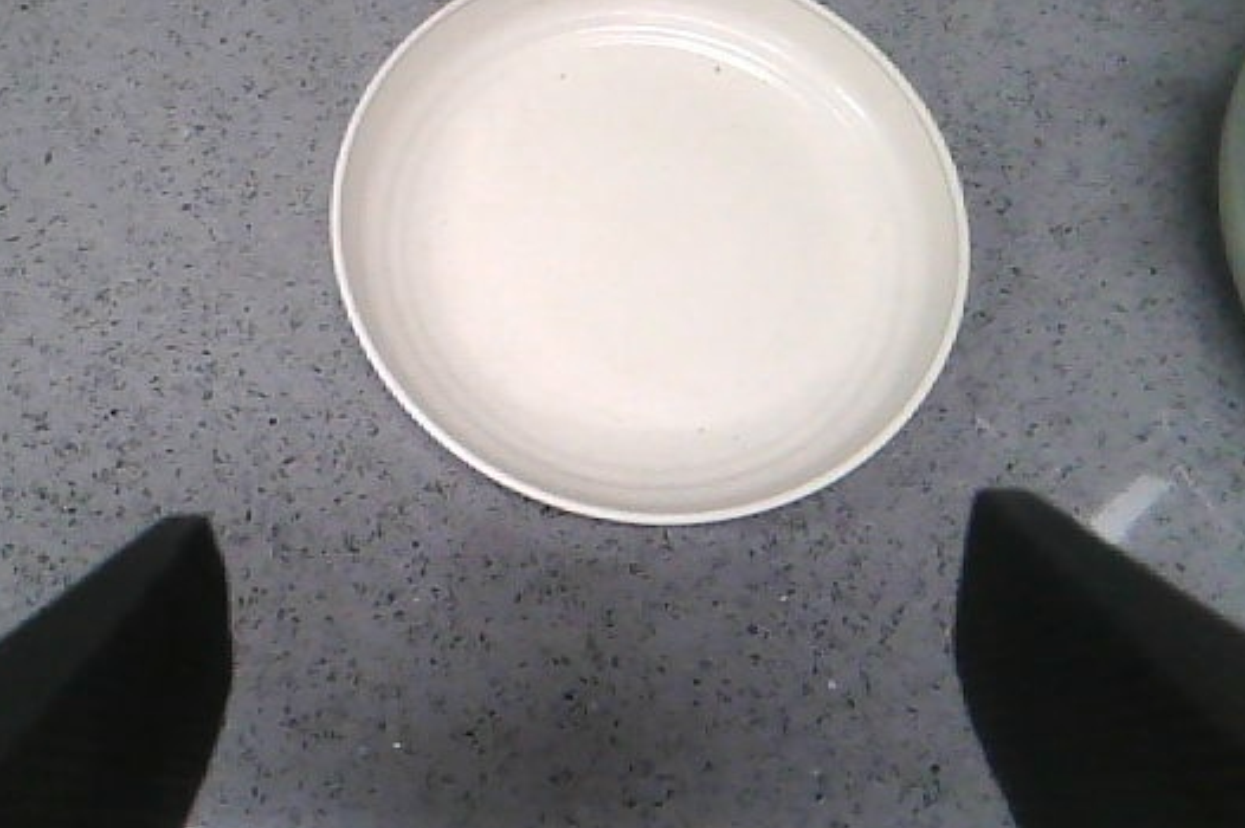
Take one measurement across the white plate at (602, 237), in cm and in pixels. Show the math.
Real size ~ 19.4 cm
Opposite edges: (332, 237), (966, 237)
Size in the image = 966 - 332 = 634 px
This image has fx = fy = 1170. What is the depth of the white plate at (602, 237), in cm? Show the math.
Distance from the camera = focal length * real size / size in the image = 1170 * 19.4 / 634 = 35.8 cm
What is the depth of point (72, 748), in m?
0.087
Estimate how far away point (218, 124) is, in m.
0.397
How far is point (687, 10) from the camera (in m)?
0.406
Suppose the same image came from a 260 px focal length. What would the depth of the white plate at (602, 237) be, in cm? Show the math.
Distance from the camera = focal length * real size / size in the image = 260 * 19.4 / 634 = 8.0 cm
